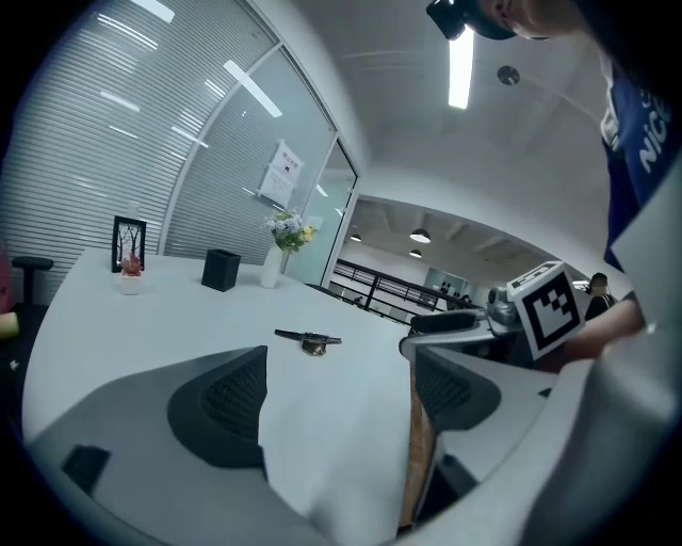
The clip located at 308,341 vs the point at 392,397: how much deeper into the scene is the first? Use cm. 8.3
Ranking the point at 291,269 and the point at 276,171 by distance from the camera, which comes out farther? point at 291,269
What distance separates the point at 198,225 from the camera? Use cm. 74.0
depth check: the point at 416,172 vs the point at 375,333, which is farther point at 416,172
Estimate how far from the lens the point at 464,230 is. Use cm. 367.7
